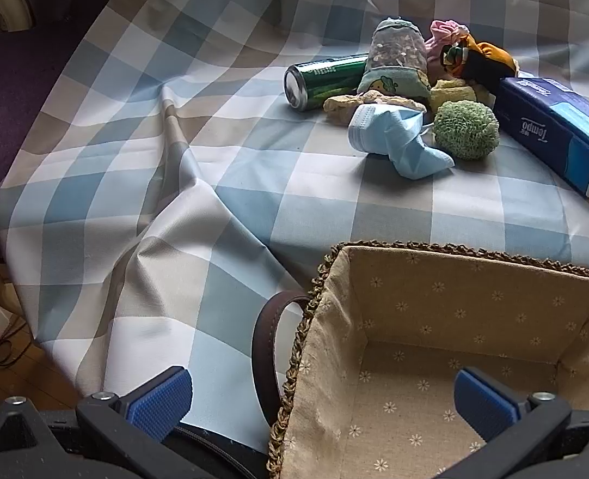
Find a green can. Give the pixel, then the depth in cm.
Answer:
(322, 82), 44.1 cm

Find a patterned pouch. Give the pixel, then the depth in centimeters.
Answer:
(396, 62), 41.9 centimeters

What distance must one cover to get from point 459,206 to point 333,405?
196mm

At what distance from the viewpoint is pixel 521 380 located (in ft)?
0.946

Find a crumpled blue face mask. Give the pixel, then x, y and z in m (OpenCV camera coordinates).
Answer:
(398,141), at (0.087, -0.084, 0.329)

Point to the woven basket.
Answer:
(480, 256)

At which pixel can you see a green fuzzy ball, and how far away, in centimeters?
[466, 128], 34.6 centimeters

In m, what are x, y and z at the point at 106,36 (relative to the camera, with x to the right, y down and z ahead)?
(-0.297, -0.321, 0.529)

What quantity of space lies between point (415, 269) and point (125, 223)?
26.1 centimetres

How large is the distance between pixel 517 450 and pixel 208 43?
0.705 meters

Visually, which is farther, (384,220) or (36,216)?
(36,216)

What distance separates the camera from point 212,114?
0.477 m

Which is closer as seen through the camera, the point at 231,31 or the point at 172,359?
the point at 172,359

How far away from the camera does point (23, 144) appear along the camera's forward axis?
1.522 feet

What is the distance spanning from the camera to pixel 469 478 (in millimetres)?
56

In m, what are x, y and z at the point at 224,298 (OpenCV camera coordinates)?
(-0.050, 0.041, 0.281)

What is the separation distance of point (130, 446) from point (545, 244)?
0.337 meters

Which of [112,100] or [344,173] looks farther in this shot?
[112,100]

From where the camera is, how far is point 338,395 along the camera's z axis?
27.4 cm

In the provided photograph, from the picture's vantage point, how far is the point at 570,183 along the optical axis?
34.1cm

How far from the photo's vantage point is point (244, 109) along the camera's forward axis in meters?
0.483

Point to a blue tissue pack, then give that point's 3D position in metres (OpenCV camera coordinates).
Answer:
(572, 136), at (0.264, -0.106, 0.316)

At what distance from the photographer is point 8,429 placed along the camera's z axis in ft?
0.229
